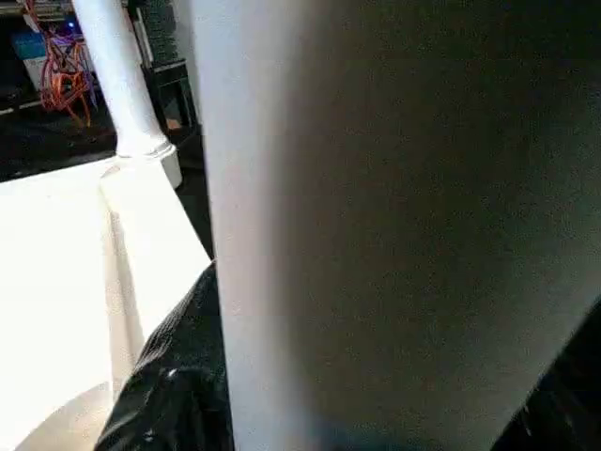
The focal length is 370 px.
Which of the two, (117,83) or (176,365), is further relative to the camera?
(117,83)

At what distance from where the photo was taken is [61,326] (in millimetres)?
211

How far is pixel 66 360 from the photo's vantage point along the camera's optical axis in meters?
0.19

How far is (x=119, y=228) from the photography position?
0.31 meters

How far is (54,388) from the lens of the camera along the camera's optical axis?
0.17 m

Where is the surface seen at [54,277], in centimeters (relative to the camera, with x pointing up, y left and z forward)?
(-3.5, 17.1, 25.5)

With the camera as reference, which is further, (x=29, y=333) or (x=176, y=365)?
(x=29, y=333)

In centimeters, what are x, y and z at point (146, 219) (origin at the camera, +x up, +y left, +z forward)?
(0.7, 13.2, 31.5)

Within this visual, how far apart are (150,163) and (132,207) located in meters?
0.09

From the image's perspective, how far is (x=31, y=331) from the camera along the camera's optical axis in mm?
210

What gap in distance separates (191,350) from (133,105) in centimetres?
37.6

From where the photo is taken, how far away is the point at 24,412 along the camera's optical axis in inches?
6.43

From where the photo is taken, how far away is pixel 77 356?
19.0 centimetres

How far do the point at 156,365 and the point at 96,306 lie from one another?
0.605 ft

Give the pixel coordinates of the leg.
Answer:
(375, 215)

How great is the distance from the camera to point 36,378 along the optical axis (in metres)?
0.18

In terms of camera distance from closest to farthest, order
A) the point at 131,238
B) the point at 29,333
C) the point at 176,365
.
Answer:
the point at 176,365, the point at 29,333, the point at 131,238

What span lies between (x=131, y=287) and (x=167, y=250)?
42 millimetres
